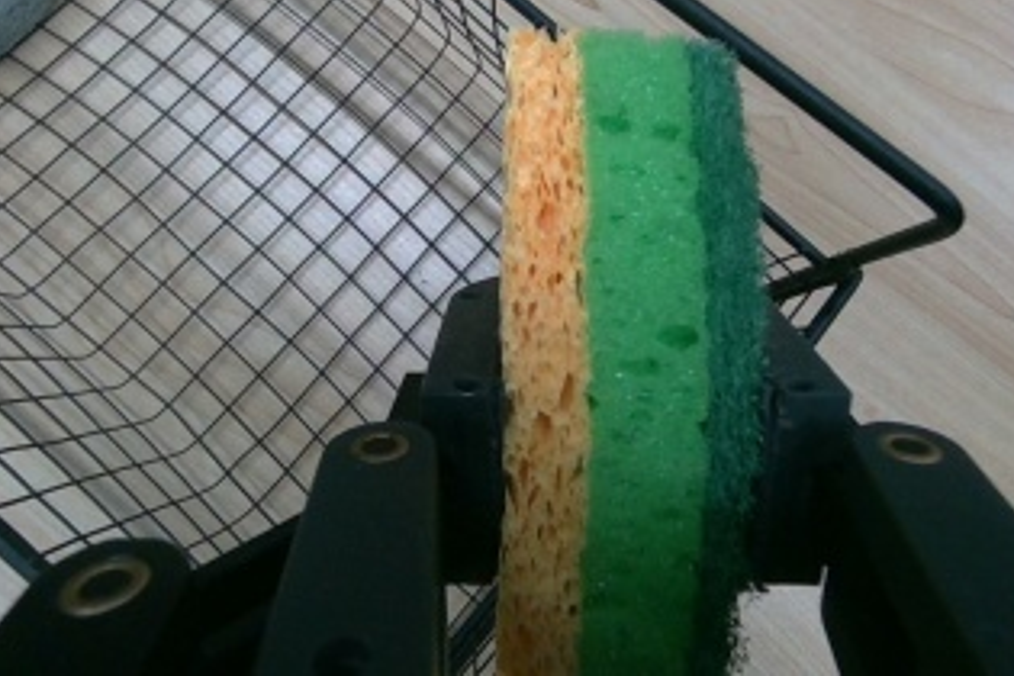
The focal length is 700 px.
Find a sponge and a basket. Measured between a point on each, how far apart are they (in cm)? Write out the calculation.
Sponge: at (629, 259), depth ≈ 7.5 cm
Basket: at (185, 210), depth ≈ 21.2 cm
Difference across the image ≈ 12.0 cm
Depth difference = 21.2 - 7.5 = 13.7 cm
Distance = sqrt(difference across the image^2 + depth difference^2) = sqrt(12.0^2 + 13.7^2) = 18.2 cm
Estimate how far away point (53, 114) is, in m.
0.214
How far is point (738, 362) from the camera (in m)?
0.074
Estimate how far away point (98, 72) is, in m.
0.218
